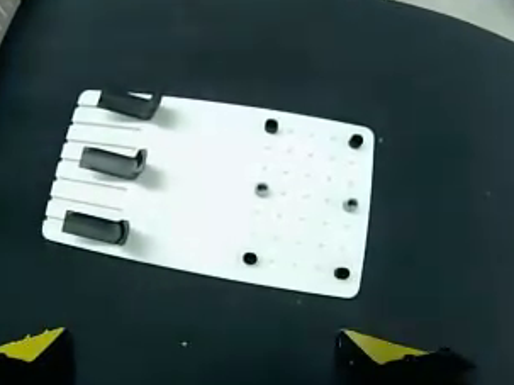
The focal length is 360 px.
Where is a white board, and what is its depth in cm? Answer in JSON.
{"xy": [195, 214], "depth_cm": 31.4}
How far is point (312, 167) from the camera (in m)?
0.311
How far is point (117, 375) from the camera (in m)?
0.299
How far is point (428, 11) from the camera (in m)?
0.344
